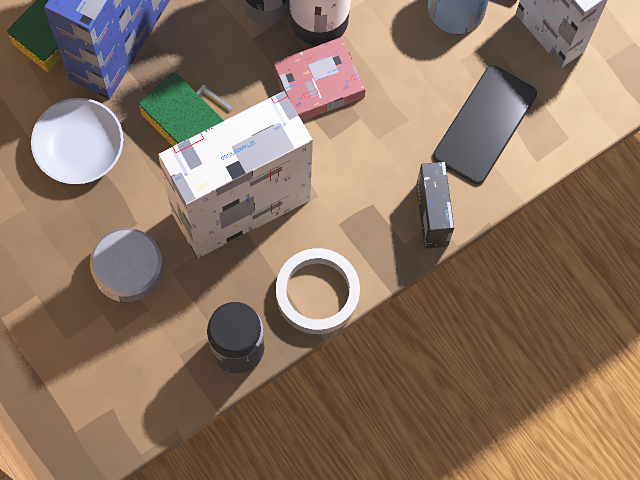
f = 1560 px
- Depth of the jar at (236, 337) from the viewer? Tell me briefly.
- The camera is 174 centimeters from the jar at (236, 337).
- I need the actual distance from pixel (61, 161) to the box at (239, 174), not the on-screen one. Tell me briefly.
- They're about 32 centimeters apart.
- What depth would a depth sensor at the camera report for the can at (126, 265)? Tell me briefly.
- It's 184 centimeters away.
